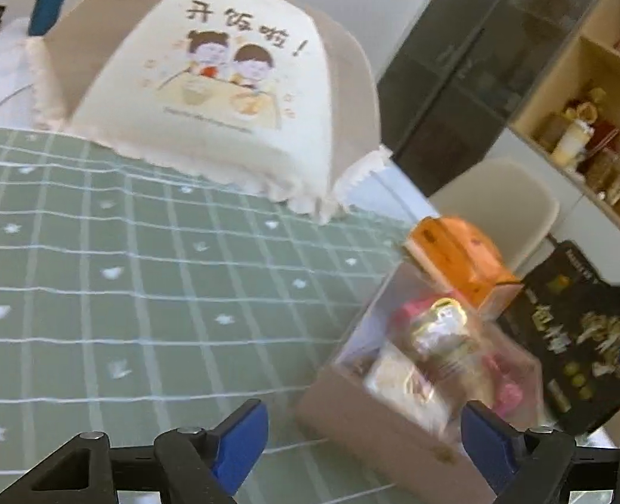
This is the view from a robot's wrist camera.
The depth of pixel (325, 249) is five hundred thirty-eight millimetres.
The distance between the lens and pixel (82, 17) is six hundred thirty-two millimetres.
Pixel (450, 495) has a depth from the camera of two hundred ninety-three millimetres.
